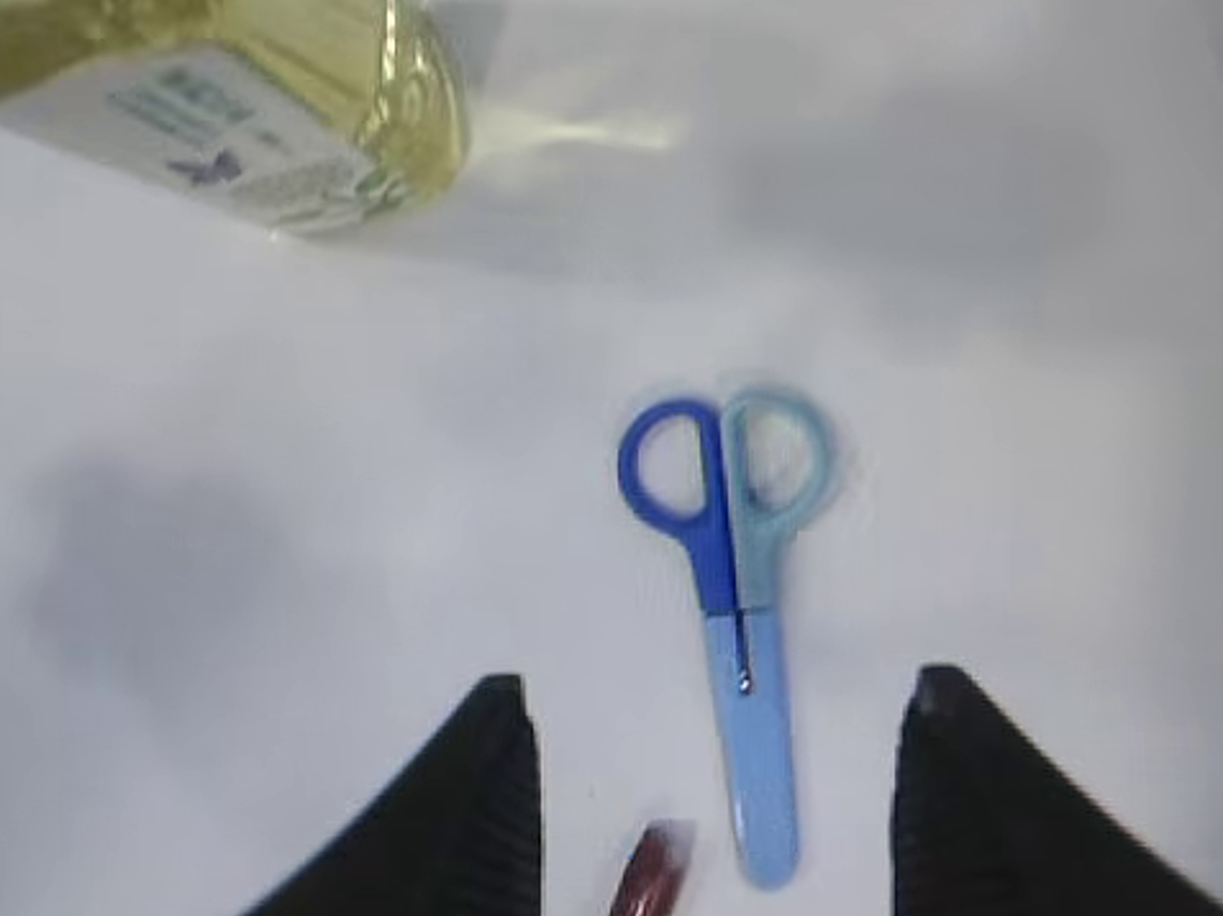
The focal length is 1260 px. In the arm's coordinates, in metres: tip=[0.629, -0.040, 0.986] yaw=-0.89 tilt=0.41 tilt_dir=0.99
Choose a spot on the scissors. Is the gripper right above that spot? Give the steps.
Scissors: at (739, 619)
Going straight down, the gripper lands at: (793, 514)
Offset right in the picture ≈ -0.013 m
Offset up in the picture ≈ -0.026 m
Picture right, in the arm's axes = (cos(yaw), sin(yaw)) = (cos(-0.89), sin(-0.89)) = (0.629, -0.777)
Picture up, in the arm's axes = (-sin(yaw), cos(yaw)) = (0.777, 0.629)
Move = offset right × picture right + offset up × picture up = -0.013 × (0.629, -0.777) + (-0.026) × (0.777, 0.629) = (-0.028, -0.006) m
Target = tip + move = (0.629, -0.040) + (-0.028, -0.006) = (0.601, -0.046) m
Length of the move = √((-0.028)² + (-0.006)²) = 0.029 m
Lined up (within 0.02 m)? 0.029 ≥ 0.02, so no
